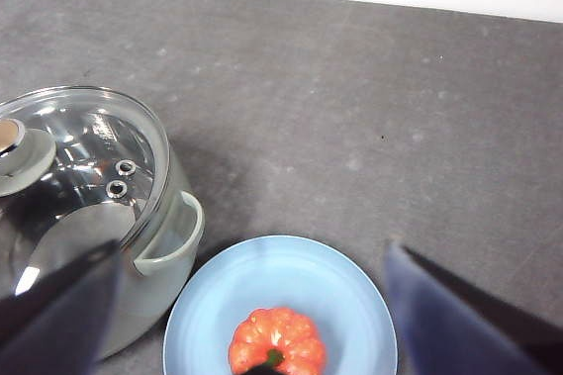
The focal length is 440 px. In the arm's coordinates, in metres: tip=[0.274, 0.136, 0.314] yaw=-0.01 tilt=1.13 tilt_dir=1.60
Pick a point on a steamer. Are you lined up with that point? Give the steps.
Steamer: at (142, 275)
Spot straight below the gripper: below the image
Offset right in the image ≈ -0.102 m
Offset up in the image ≈ 0.104 m
Image right, in the arm's axes = (cos(yaw), sin(yaw)) = (cos(-0.01), sin(-0.01)) = (1.000, -0.010)
Image up, in the arm's axes = (-sin(yaw), cos(yaw)) = (0.010, 1.000)
Move = offset right · image right + offset up · image up = -0.102 · (1.000, -0.010) + 0.104 · (0.010, 1.000) = (-0.101, 0.105) m
Goal = tip + move = (0.274, 0.136) + (-0.101, 0.105) = (0.173, 0.241) m
Length of the move = √((-0.101)² + 0.105²) = 0.146 m
Lined up (within 0.02 m)? 0.146 ≥ 0.02, so no
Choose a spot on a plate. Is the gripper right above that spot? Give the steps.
Plate: at (350, 305)
Spot straight below the gripper: below the image
Offset right in the image ≈ 0.070 m
Offset up in the image ≈ 0.118 m
Image right, in the arm's axes = (cos(yaw), sin(yaw)) = (cos(-0.01), sin(-0.01)) = (1.000, -0.010)
Image up, in the arm's axes = (-sin(yaw), cos(yaw)) = (0.010, 1.000)
Move = offset right · image right + offset up · image up = 0.070 · (1.000, -0.010) + 0.118 · (0.010, 1.000) = (0.071, 0.117) m
Goal = tip + move = (0.274, 0.136) + (0.071, 0.117) = (0.345, 0.253) m
Length of the move = √(0.071² + 0.117²) = 0.137 m
Lined up (within 0.02 m)? 0.137 ≥ 0.02, so no
